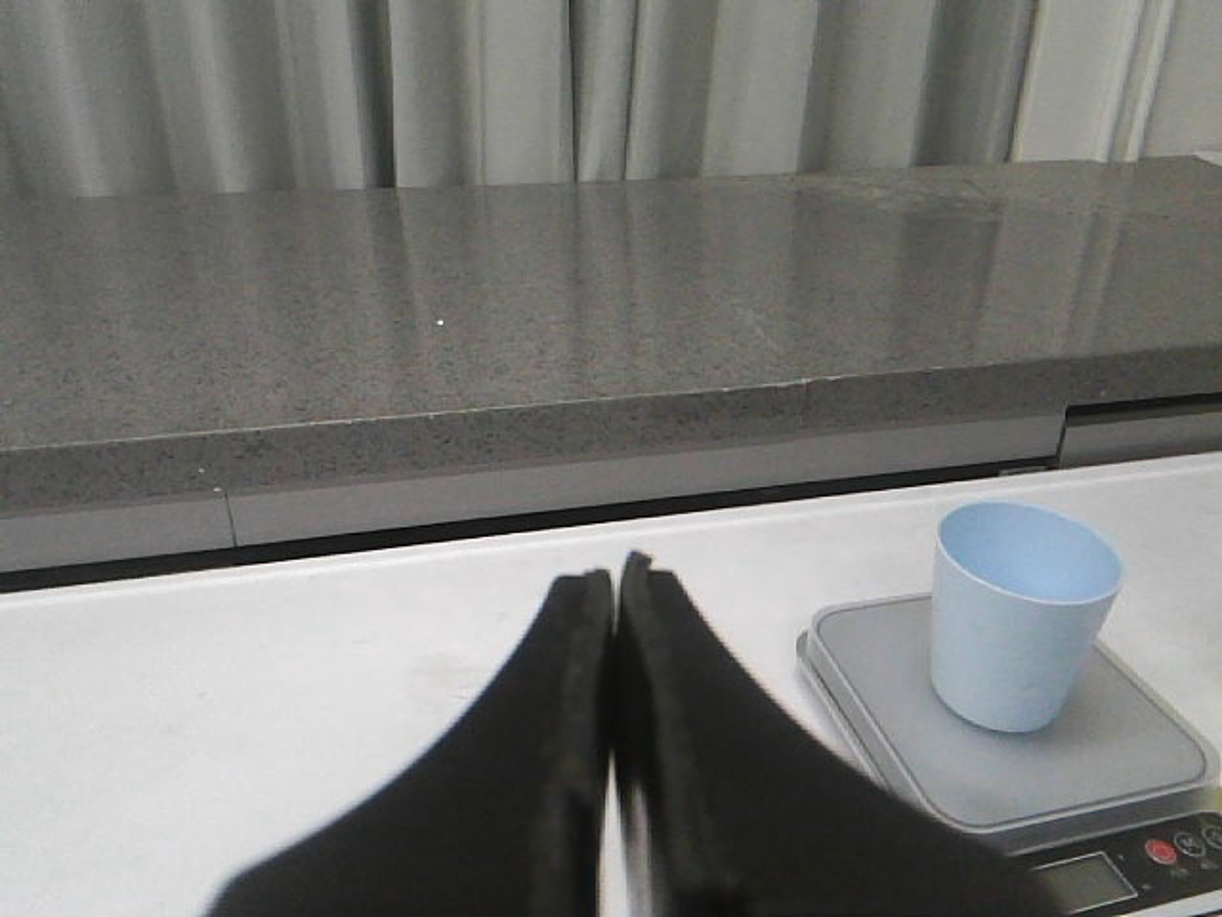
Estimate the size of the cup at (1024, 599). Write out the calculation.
Actual size ~ 9.8 cm
Edges: (1011, 730), (1034, 507)
Size in pixels = sqrt((1034 - 1011)**2 + (730 - 507)**2) = 224 px
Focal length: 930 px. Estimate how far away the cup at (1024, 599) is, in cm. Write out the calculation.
Distance from the camera = focal length * actual size / size in pixels = 930 * 9.8 / 224 = 40.7 cm
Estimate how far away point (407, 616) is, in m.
0.551
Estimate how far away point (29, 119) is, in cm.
103.2
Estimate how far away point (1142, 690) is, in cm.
44.4
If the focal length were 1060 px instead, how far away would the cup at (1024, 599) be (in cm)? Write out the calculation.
Distance from the camera = focal length * actual size / size in pixels = 1060 * 9.8 / 224 = 46.4 cm
